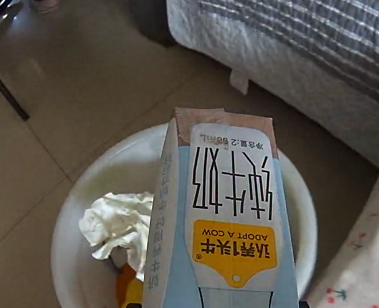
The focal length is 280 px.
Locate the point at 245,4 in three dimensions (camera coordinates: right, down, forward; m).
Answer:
(0.078, -0.226, 0.459)

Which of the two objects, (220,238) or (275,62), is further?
(275,62)

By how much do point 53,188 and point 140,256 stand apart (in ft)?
1.589

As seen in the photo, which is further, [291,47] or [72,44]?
[72,44]

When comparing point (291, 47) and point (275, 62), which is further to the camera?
point (275, 62)

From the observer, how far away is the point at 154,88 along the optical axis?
72.9cm

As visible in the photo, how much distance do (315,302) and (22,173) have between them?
26.16 inches

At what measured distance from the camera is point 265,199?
0.363 ft

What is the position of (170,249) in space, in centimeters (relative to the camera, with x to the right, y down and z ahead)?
(-0.6, 2.9, 9.9)

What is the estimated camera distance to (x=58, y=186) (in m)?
0.622

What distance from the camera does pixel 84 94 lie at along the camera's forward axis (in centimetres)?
76.3

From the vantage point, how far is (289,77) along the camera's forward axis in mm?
484

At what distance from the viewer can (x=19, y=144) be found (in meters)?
0.710

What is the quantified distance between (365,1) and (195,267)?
350 mm

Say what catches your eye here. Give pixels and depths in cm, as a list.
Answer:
- white trash bin [71, 257]: 22.1 cm
- light-blue milk carton [221, 257]: 9.6 cm

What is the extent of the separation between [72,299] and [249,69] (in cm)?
46.5

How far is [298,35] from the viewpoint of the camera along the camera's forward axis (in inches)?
16.32

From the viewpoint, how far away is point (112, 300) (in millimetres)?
247
